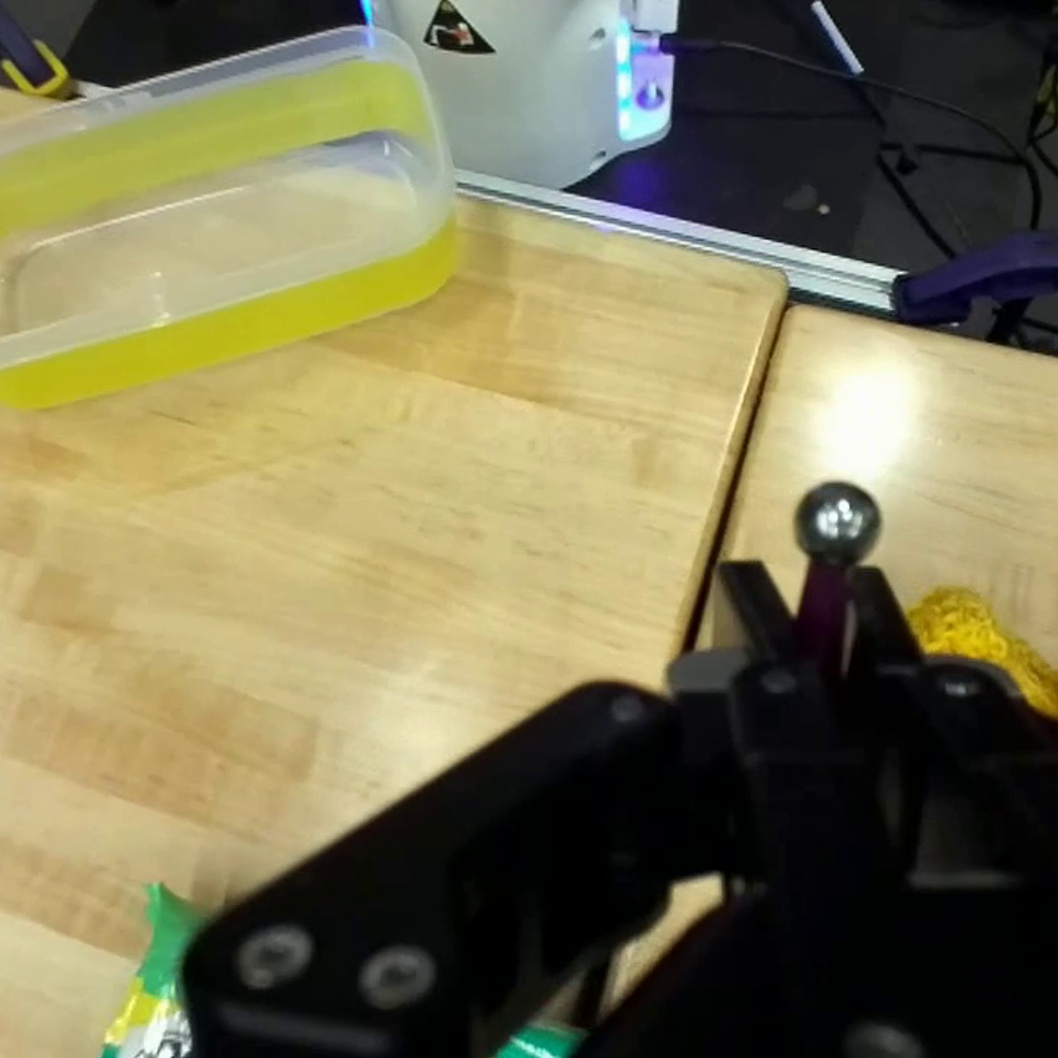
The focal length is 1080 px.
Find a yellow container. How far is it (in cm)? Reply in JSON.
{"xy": [168, 225], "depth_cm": 51.8}
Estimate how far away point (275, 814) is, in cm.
42.5
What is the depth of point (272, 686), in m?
0.441
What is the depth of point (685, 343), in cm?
48.5
